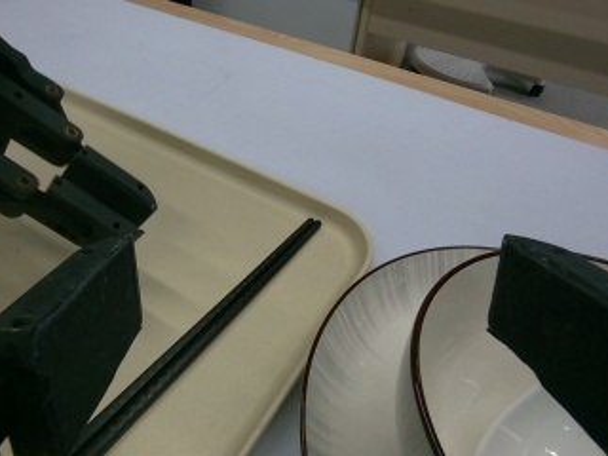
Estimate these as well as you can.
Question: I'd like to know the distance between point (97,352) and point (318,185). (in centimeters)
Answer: They're about 21.4 centimeters apart.

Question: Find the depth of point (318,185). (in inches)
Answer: It's roughly 10.9 inches from the lens.

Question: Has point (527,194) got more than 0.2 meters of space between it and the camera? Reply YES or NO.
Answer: YES.

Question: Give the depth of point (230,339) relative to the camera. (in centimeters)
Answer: Close to 18.3 centimeters.

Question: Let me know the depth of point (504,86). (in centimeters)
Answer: 177.5 centimeters or so.

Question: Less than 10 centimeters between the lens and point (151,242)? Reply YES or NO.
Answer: NO.

